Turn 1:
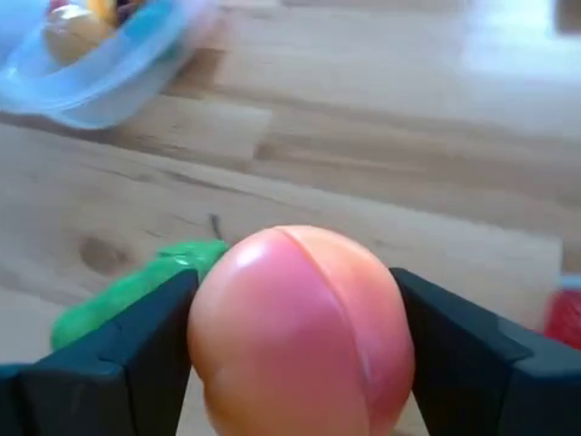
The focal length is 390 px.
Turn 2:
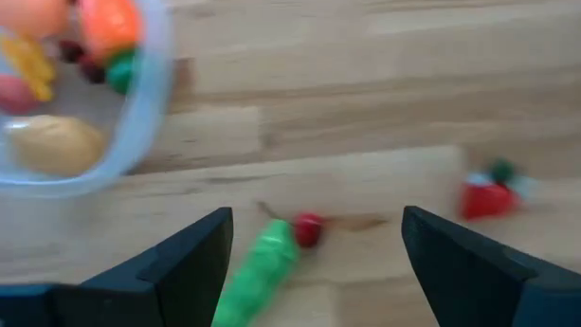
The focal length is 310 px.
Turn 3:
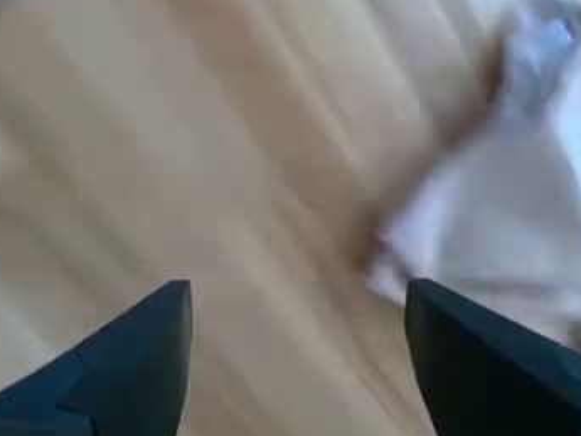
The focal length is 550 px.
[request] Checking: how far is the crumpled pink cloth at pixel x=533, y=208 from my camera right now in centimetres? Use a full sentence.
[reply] From the viewpoint of this photo, the crumpled pink cloth at pixel x=533, y=208 is 38.3 cm away.
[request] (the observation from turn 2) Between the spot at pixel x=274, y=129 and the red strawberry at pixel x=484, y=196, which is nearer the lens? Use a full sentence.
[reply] Between the red strawberry at pixel x=484, y=196 and the spot at pixel x=274, y=129, the one more in the foreground is the red strawberry at pixel x=484, y=196.
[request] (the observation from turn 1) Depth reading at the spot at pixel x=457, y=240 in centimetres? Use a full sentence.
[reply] Measured from the camera, the spot at pixel x=457, y=240 is 17.3 cm away.
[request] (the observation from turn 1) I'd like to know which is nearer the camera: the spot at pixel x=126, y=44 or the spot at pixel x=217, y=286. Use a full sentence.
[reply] Comparing the spot at pixel x=126, y=44 and the spot at pixel x=217, y=286, the smaller distance from the camera belongs to the spot at pixel x=217, y=286.
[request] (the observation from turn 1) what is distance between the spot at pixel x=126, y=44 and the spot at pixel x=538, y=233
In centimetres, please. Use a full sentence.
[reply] The 3D distance between the spot at pixel x=126, y=44 and the spot at pixel x=538, y=233 comes to 23.0 cm.
